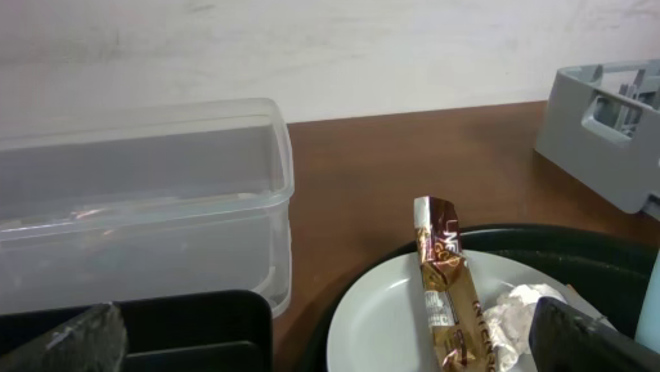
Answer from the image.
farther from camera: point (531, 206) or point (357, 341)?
point (531, 206)
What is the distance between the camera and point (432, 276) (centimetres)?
30.2 centimetres
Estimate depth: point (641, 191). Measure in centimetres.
39.9 centimetres
